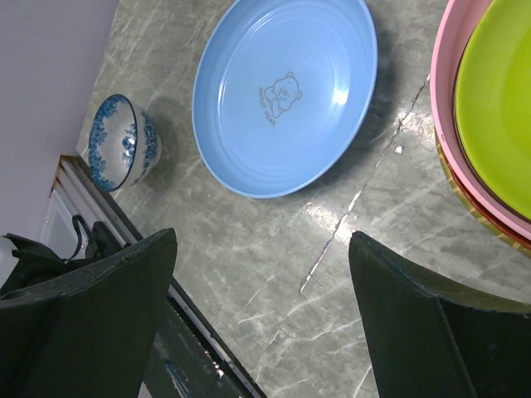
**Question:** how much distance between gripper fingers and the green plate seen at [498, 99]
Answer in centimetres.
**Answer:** 14.3 centimetres

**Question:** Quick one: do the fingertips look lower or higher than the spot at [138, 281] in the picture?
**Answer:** higher

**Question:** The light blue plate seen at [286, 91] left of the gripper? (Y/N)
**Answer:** N

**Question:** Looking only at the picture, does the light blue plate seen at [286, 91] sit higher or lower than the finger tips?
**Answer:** higher

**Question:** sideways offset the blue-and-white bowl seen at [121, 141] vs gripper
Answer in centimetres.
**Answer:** left 20.4 centimetres

